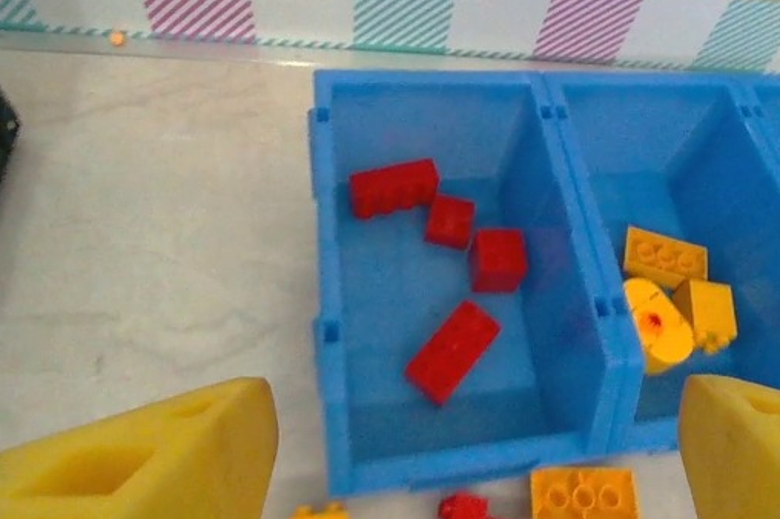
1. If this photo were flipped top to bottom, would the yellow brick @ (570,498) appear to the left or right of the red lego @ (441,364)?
right
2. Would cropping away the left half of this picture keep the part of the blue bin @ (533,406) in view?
yes
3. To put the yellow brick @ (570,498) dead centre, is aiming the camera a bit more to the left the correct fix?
no
